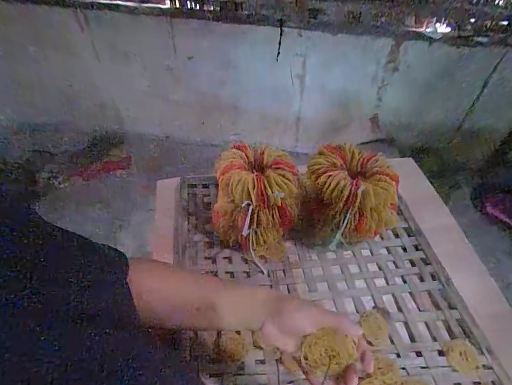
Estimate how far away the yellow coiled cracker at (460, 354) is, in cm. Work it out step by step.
Edge pixels: (445, 356), (479, 356)
Actual size ≈ 6.7 cm
Size in the image = 479 − 445 = 34 px
Focal length ≈ 320 px
Distance = focal length × actual size ÷ size in the image = 320 × 6.7 ÷ 34 = 63.1 cm
